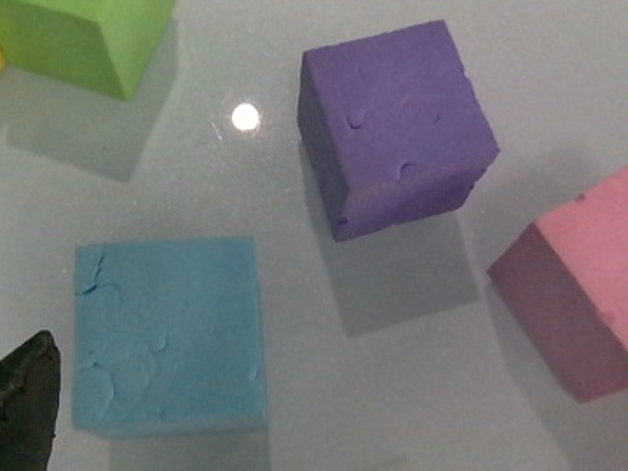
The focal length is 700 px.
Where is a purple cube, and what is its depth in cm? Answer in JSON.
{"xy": [396, 129], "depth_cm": 24.5}
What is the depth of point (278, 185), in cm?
30.2
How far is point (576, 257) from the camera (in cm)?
22.8
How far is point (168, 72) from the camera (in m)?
0.323
